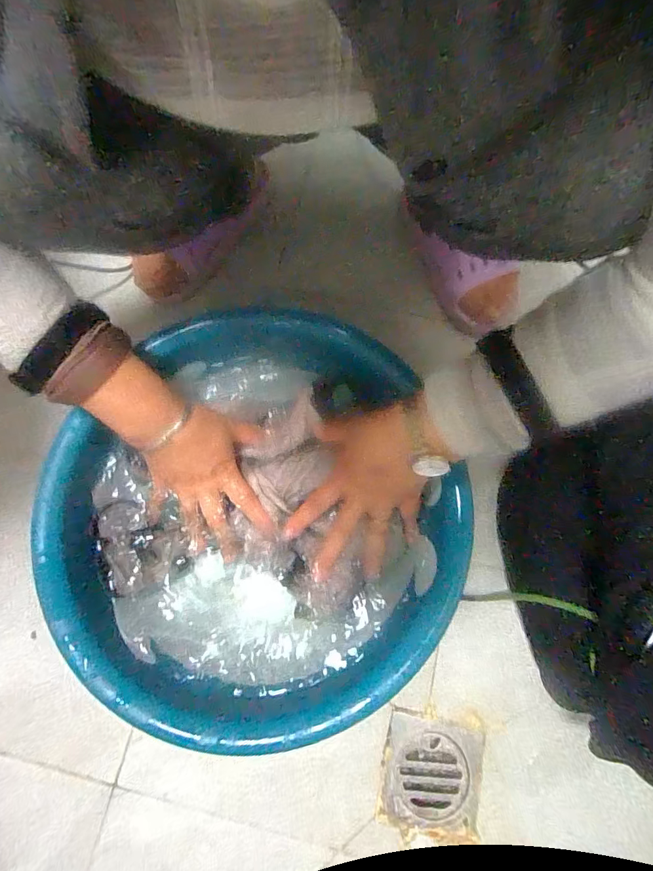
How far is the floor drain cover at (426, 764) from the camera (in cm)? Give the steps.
Endpoints: (427, 715), (427, 831)
True size ≈ 11.7 cm
Apparent size = 831 - 715 = 116 px
Focal length ≈ 430 px
Depth = focal length · true size / apparent size = 430 · 11.7 / 116 = 43.4 cm
